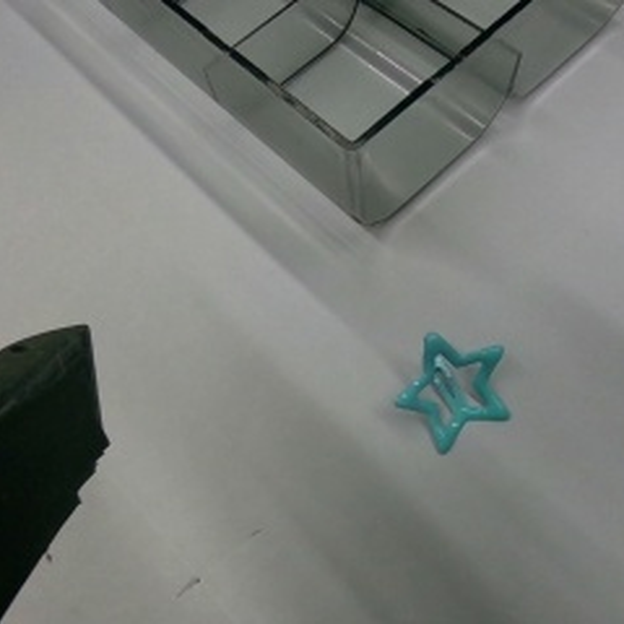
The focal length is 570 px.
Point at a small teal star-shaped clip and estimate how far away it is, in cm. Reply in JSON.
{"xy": [445, 360], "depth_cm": 13.9}
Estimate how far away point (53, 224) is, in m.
0.18
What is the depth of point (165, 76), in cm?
19.4
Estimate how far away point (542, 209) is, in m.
0.16
